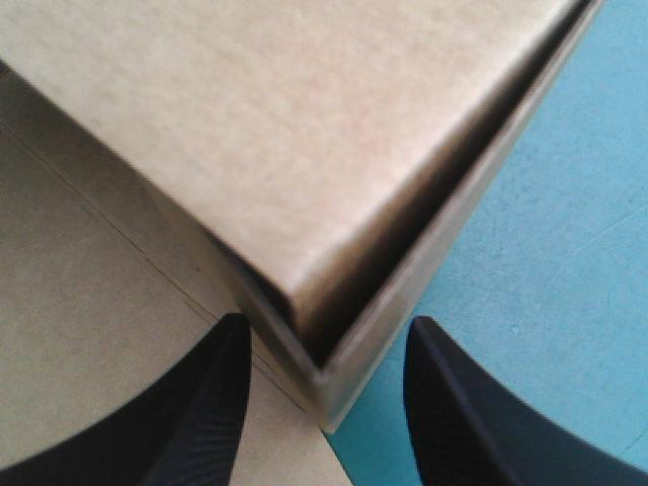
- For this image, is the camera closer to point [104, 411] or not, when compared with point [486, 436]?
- nope
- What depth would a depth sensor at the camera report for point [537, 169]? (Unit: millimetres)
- I'd estimate 255mm.
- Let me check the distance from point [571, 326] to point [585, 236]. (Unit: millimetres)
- Somewhere around 44mm.
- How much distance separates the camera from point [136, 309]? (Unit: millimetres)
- Approximately 245mm.
